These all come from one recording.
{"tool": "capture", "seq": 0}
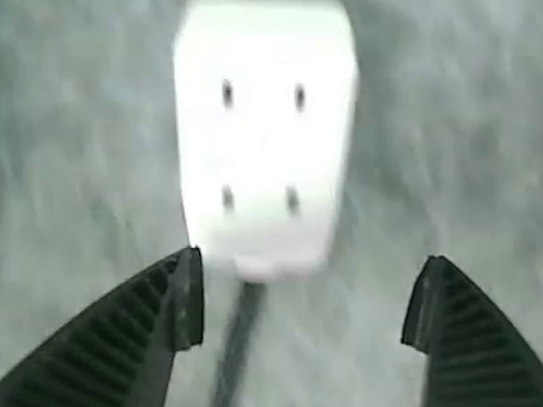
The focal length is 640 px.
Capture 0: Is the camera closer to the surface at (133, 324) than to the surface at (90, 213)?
yes
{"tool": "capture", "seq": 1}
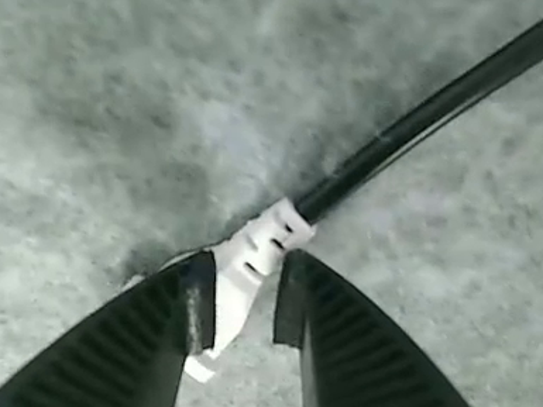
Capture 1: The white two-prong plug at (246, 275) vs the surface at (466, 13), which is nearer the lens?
the surface at (466, 13)
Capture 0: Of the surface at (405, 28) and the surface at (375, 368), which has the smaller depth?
the surface at (405, 28)
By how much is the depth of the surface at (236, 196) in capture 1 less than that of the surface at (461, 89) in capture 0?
2.9 cm
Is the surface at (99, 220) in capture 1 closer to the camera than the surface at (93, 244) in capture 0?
yes
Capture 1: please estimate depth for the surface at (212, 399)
15.6 cm
